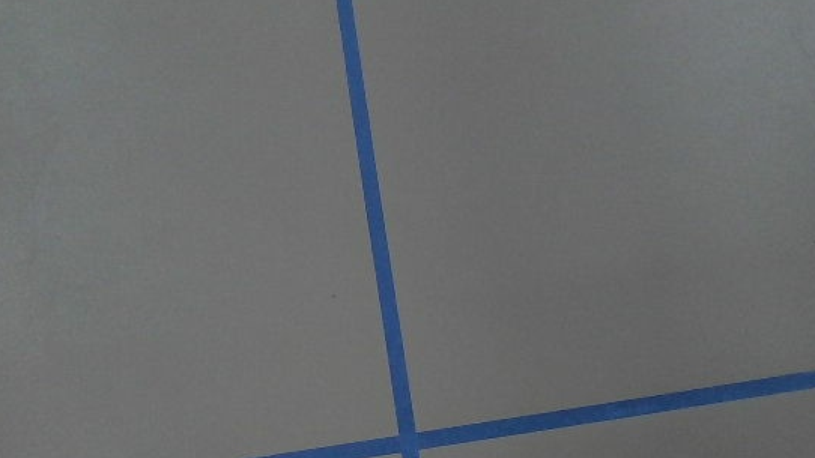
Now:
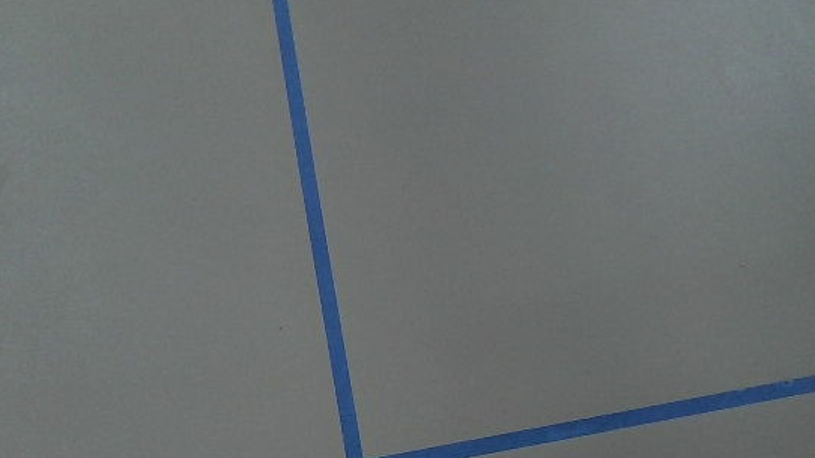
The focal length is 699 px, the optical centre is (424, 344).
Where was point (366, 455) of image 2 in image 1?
[418, 428]
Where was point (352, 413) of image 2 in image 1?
[405, 385]
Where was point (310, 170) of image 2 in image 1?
[366, 133]
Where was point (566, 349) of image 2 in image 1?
[628, 324]
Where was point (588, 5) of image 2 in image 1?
out of view
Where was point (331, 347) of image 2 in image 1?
[385, 317]
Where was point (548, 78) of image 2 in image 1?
[616, 41]
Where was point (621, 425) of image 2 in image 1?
[684, 405]
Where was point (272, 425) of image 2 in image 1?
[324, 395]
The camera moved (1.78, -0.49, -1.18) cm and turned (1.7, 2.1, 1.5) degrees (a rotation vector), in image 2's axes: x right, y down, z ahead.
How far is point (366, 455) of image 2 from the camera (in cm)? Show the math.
Same point in image 1: (418, 428)
Lens distortion: small
With the camera's turn undone = (418, 428) rotated by (-1.7, -2.1, -1.5) degrees = (395, 450)
Parallax in x = 395 - 366 = 29 px
Pixels from centre = 395 - 424 = -29 px
Depth = (focal length × move right - pixels from centre × move ahead) / parallax = (699 × 1.78 - (-29) × (-1.18)) / 29 = (1244.22 - 34.22) / 29 = 1210 / 29 = 41.7 cm
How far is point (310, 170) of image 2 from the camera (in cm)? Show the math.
Same point in image 1: (366, 133)
Lens distortion: small
With the camera's turn undone = (366, 133) rotated by (-1.7, -2.1, -1.5) degrees = (335, 157)
Parallax in x = 335 - 310 = 25 px
Pixels from centre = 335 - 424 = -89 px
Depth = (focal length × move right - pixels from centre × move ahead) / parallax = (699 × 1.78 - (-89) × (-1.18)) / 25 = (1244.22 - 105.02) / 25 = 1139.2 / 25 = 45.6 cm
